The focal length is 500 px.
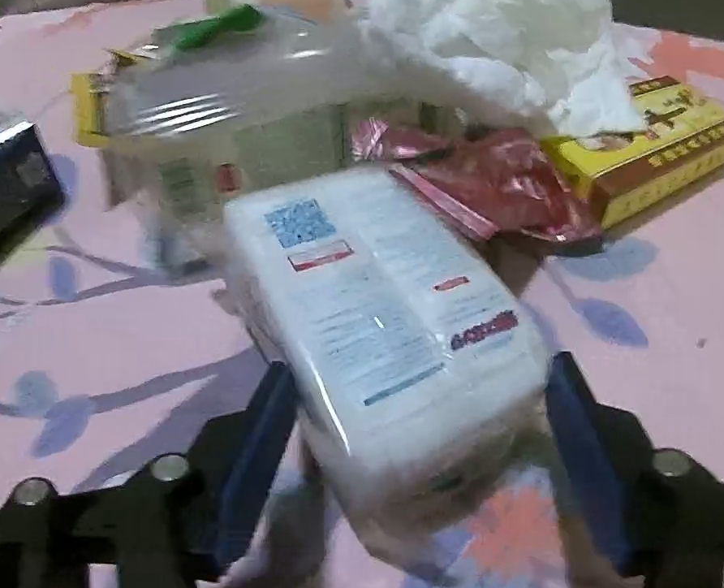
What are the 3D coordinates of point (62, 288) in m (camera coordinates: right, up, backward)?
(-0.127, -0.001, -0.184)

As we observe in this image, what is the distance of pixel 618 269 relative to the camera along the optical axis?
6.80 inches

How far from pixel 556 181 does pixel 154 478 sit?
0.515ft

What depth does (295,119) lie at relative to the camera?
16.0cm

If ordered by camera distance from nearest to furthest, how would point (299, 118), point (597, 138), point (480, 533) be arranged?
1. point (480, 533)
2. point (299, 118)
3. point (597, 138)

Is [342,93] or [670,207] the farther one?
[670,207]

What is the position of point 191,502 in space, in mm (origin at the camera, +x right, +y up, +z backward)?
(-30, -36, -77)

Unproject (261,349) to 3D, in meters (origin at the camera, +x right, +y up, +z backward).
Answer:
(-0.033, -0.019, -0.163)

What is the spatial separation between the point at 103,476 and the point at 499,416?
0.12m

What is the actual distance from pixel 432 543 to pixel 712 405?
0.334ft

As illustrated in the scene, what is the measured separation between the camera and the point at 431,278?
0.13 meters

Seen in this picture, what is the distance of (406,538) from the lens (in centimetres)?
12.4

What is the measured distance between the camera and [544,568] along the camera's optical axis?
4.48 inches

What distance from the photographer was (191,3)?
1.378ft

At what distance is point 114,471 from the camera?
0.455 ft

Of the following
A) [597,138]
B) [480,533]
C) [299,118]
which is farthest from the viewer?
[597,138]

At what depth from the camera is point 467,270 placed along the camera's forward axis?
13.1 cm

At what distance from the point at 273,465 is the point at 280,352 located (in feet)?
0.11

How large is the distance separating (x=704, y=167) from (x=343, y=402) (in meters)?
0.21

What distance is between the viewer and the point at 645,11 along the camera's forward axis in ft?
1.84

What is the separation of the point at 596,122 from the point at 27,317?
25.4cm

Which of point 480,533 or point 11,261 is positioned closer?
point 480,533

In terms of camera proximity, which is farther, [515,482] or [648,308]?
[648,308]
